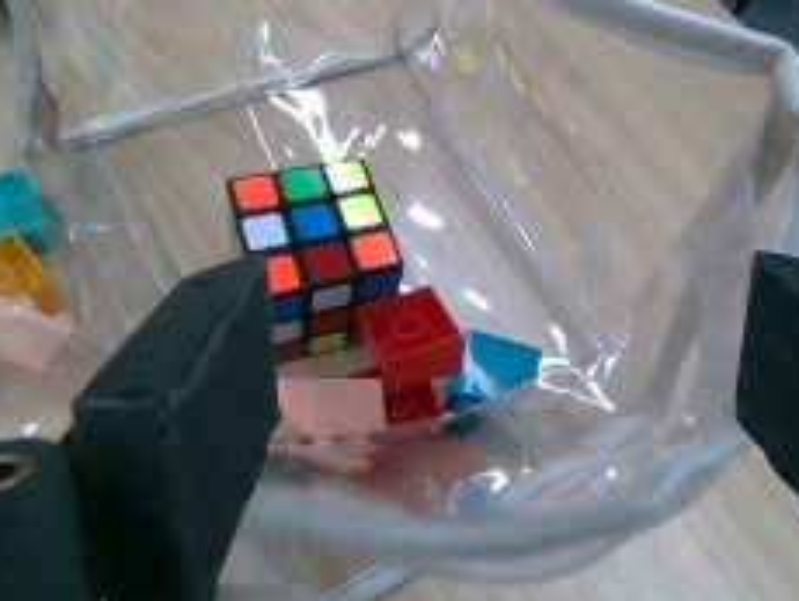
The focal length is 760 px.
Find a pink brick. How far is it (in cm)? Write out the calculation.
Location: (328, 408)
Opposite edges: (331, 380), (331, 435)
Size in the image = 435 − 380 = 55 px
Real size ≈ 1.8 cm
Distance = focal length × real size ÷ size in the image = 760 × 1.8 ÷ 55 = 24.9 cm
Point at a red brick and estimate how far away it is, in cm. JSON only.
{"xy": [415, 338], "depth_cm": 28.3}
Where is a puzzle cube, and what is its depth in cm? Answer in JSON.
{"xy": [317, 251], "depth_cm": 27.7}
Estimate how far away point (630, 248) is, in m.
0.381
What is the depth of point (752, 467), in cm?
32.6
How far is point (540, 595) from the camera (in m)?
0.281
